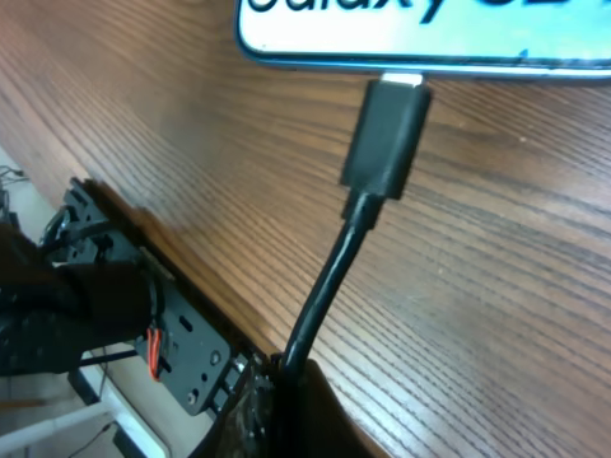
how far past the spot at (326,332) is the spot at (129,55), depth-wise
A) 7 cm
B) 11 cm
C) 4 cm
-> B
Which of these is closer to the viewer: the spot at (101,339) or the spot at (567,174)?
A) the spot at (101,339)
B) the spot at (567,174)
-> B
What distance is there between the spot at (567,174) and the spot at (129,55)?
A) 84 cm
B) 37 cm
C) 56 cm
D) 25 cm
-> B
Can you tell how far the spot at (285,265) is from the camera?
A) 29 cm
B) 63 cm
C) 137 cm
-> A
Depth to the spot at (87,38), please.
A) 21 cm
B) 42 cm
-> B
Compute the norm of the vector from the spot at (285,265) to the spot at (101,339).
A) 13 cm
B) 6 cm
-> A
Tell me the distance between the camera and the spot at (326,234).
A) 17 cm
B) 28 cm
-> B
